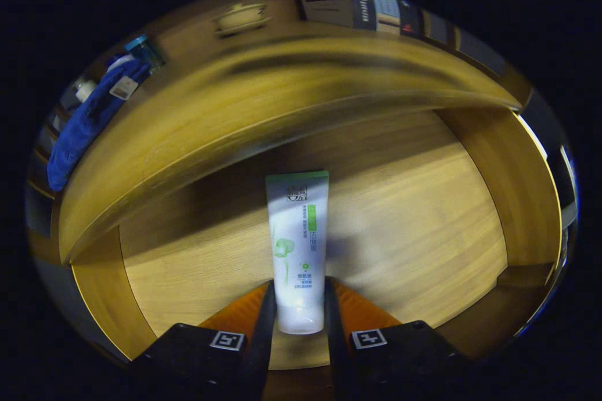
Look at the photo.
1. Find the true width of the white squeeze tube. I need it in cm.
It measures about 3.9 cm.
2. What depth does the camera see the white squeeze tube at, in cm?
It's about 13.3 cm away.
